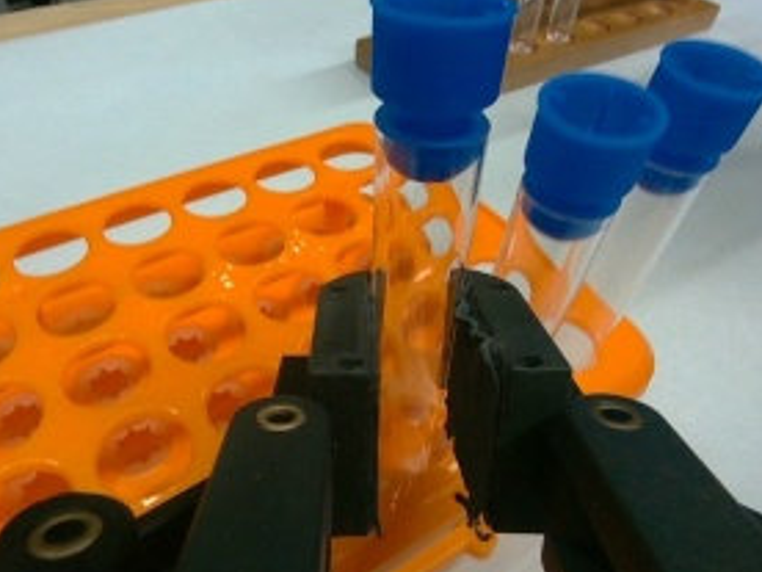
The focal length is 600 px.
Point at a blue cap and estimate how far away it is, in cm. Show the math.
Position in the image: (603, 120)
Opposite edges: (541, 230), (617, 79)
Apparent span = sqrt((617 - 541)^2 + (230 - 79)^2) = 169 px
True span: about 2.2 cm
Distance = focal length * true span / apparent span = 600 * 2.2 / 169 = 7.8 cm
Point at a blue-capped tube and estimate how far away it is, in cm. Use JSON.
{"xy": [710, 81], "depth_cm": 8.7}
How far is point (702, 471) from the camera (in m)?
0.062
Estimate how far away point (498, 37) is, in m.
0.052
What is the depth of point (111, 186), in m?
0.251
